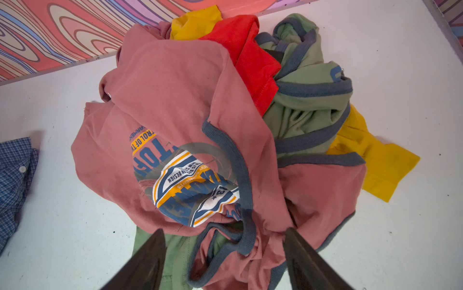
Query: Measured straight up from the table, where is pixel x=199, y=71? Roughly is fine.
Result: 12 cm
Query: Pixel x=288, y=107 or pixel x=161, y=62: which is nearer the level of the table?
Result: Pixel x=288, y=107
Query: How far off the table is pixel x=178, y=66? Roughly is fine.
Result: 12 cm
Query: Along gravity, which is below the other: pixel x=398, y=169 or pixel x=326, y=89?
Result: Pixel x=398, y=169
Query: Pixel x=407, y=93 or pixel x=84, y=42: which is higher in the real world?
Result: Pixel x=84, y=42
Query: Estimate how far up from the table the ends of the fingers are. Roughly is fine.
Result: 16 cm
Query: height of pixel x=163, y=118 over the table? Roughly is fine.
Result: 11 cm
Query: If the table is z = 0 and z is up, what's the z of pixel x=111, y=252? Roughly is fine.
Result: 0 cm
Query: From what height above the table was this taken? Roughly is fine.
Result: 26 cm
